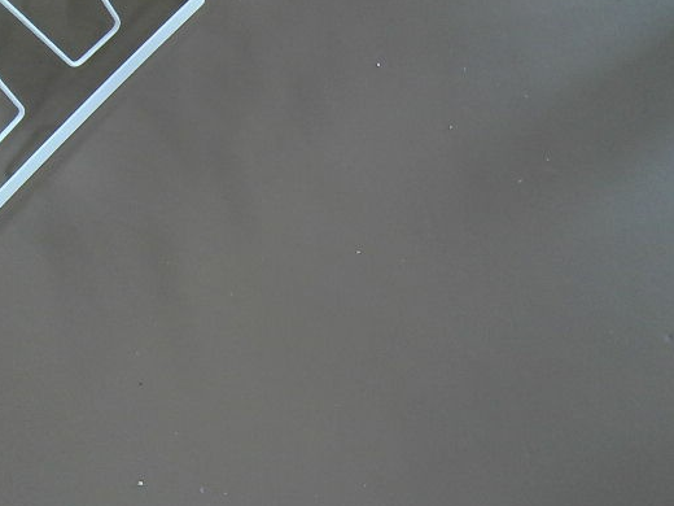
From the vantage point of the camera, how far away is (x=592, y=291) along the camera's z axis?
1.328 feet

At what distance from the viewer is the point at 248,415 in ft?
1.24

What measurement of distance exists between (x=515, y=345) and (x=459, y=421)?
6.1cm

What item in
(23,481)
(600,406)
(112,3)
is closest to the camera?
(23,481)

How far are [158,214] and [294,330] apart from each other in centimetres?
11.8

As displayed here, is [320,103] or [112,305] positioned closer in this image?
[112,305]

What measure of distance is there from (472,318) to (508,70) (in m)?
0.18

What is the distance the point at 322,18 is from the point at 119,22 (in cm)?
13.9

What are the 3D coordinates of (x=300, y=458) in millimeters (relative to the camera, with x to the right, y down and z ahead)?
(-23, 130, 375)

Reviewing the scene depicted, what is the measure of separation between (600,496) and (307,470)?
0.19 m

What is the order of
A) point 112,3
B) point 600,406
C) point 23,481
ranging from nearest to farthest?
point 23,481 → point 600,406 → point 112,3

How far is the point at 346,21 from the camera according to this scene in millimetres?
428

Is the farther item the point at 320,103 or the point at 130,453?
the point at 320,103

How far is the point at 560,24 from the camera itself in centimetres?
43.7

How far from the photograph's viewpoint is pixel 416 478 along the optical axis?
377 millimetres

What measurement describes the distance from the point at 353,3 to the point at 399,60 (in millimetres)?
53

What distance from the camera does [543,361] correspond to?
0.40 m

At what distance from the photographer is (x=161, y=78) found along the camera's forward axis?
0.41 meters

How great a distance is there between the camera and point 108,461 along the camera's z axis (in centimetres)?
36.8

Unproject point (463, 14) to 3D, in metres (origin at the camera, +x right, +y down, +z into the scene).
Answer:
(0.089, -0.168, 0.434)

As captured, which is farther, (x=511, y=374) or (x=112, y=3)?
(x=112, y=3)

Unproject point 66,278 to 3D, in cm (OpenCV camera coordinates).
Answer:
(-17.5, 1.6, 38.6)

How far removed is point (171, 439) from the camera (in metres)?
0.37
